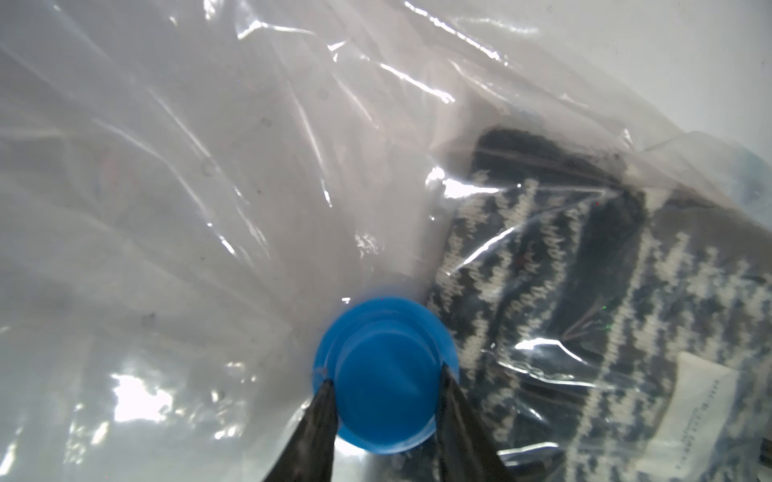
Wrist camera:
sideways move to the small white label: 12.9 centimetres right
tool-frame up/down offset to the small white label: 4.7 centimetres down
